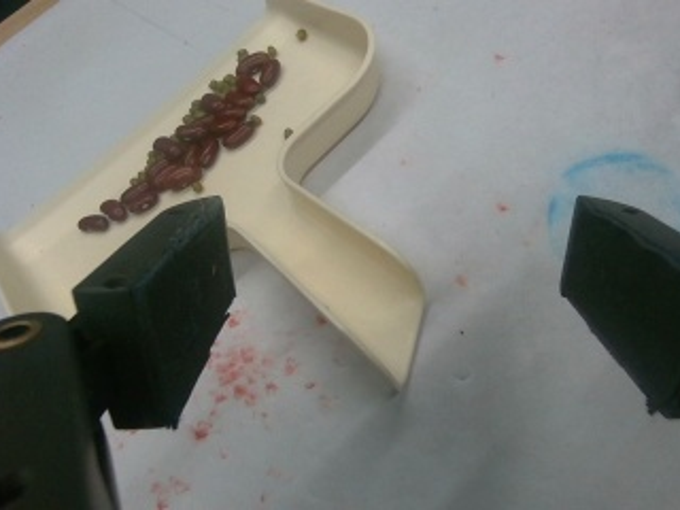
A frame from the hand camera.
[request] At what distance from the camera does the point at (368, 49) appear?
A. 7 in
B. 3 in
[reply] A. 7 in
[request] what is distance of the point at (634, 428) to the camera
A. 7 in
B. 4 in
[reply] B. 4 in
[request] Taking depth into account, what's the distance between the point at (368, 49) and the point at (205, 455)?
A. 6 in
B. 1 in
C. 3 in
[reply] A. 6 in
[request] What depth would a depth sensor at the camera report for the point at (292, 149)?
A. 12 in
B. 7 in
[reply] B. 7 in
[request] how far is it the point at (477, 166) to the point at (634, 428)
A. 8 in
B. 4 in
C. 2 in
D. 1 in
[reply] B. 4 in
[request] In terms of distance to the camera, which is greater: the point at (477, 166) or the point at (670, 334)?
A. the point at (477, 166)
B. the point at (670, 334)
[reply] A. the point at (477, 166)
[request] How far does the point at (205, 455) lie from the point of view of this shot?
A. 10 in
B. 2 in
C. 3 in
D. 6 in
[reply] D. 6 in
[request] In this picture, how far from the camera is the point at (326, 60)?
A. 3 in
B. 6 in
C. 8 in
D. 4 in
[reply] C. 8 in
